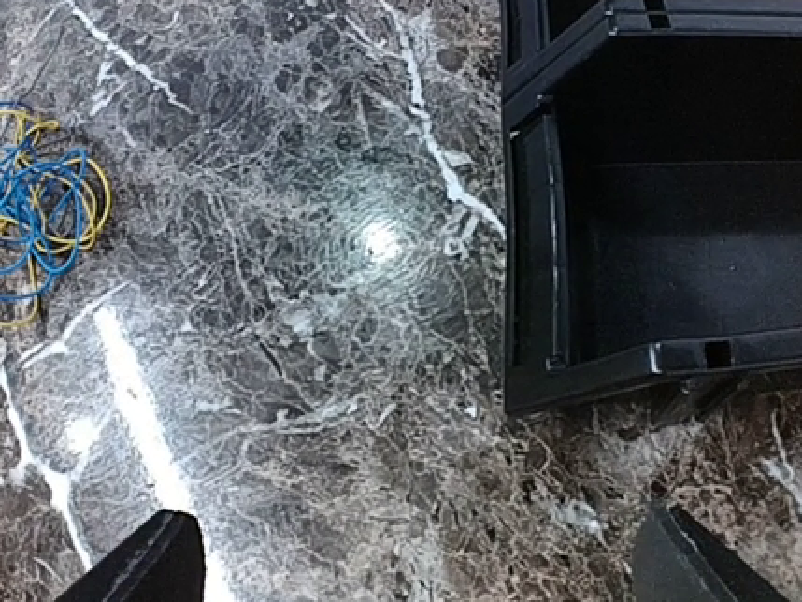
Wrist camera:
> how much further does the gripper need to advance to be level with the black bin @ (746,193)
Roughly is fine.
16 cm.
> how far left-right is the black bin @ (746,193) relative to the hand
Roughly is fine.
Right by 14 cm.
